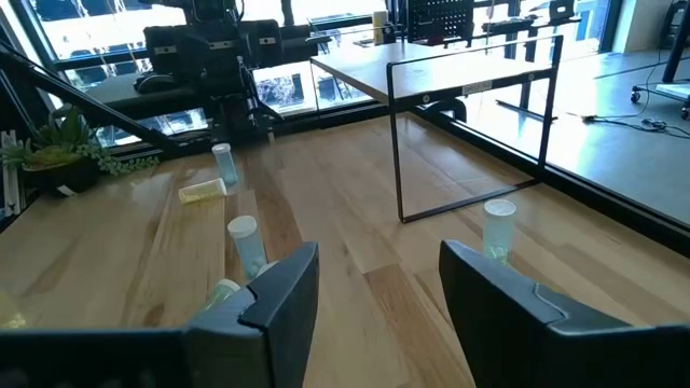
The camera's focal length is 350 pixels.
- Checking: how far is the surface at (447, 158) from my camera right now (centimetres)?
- 55.1cm
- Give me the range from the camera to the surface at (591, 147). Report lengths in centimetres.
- 241.7cm
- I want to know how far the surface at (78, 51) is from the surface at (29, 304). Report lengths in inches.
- 148.9in
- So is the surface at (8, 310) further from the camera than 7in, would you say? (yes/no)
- Yes
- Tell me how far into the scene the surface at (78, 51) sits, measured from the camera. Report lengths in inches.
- 123.1in
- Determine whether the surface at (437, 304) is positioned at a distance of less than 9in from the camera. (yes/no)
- No
